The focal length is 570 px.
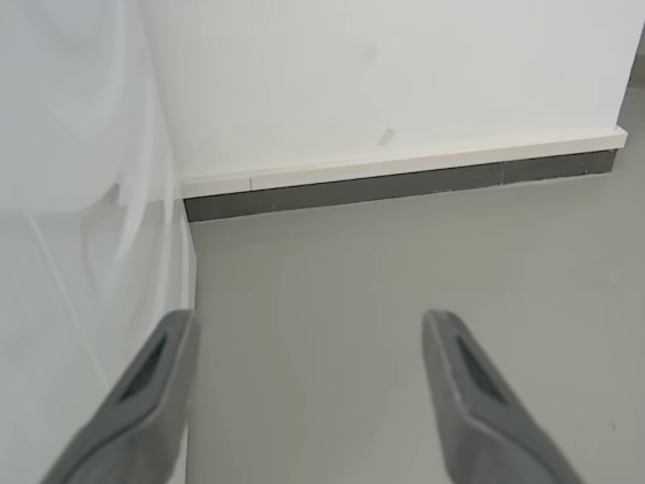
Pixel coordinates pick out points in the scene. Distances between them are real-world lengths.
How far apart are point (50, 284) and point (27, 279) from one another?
0.027 m

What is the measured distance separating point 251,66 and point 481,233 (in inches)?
15.88

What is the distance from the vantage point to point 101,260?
1.194ft

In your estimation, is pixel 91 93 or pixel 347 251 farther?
pixel 347 251

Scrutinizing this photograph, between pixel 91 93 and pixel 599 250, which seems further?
pixel 599 250

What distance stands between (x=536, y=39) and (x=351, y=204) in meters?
0.347

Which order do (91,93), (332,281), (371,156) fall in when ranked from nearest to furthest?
(91,93) → (332,281) → (371,156)

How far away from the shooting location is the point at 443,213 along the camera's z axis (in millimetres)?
893

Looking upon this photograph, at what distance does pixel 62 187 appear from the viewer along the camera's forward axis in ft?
1.024

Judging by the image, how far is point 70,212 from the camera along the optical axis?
0.318 m

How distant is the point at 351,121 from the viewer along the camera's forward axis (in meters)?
0.850

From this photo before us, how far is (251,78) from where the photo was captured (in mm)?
801

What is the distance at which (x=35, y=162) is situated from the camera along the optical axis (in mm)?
277

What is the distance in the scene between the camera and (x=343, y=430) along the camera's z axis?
584mm

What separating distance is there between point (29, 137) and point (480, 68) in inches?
26.98

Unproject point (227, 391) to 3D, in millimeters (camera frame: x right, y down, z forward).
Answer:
(-110, 171, 634)

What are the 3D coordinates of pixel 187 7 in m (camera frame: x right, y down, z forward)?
(-0.172, -0.297, 0.742)
